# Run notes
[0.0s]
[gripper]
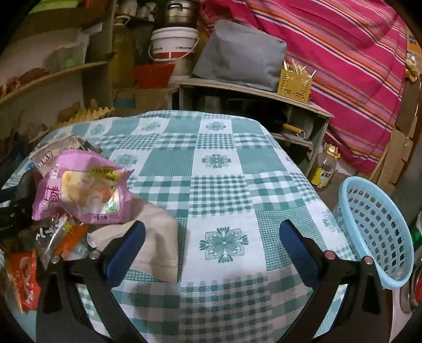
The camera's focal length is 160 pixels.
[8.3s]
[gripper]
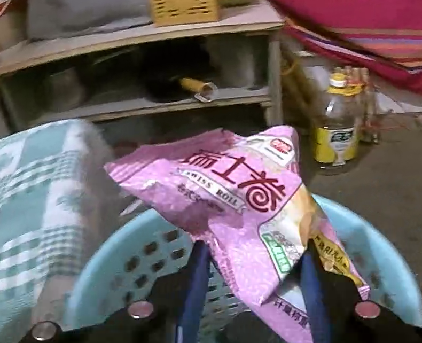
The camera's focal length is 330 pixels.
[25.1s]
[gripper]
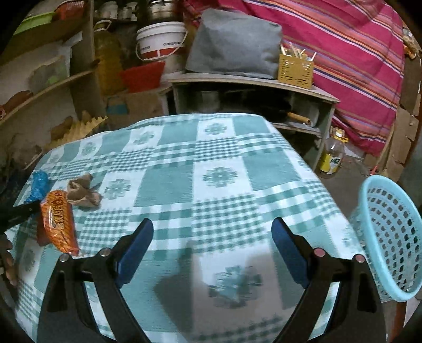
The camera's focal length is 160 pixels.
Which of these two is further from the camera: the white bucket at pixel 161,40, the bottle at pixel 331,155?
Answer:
The bottle.
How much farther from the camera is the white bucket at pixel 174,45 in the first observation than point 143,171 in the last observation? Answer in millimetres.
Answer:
442 millimeters.
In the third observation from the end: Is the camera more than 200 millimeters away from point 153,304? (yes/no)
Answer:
No.
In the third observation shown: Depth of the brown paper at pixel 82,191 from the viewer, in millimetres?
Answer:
About 175 millimeters.
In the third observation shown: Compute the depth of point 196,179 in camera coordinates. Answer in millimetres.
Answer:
About 230 millimeters.
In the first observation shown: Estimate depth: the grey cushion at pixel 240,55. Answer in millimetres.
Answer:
About 619 millimeters.
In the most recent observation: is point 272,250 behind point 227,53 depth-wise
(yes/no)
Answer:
No.
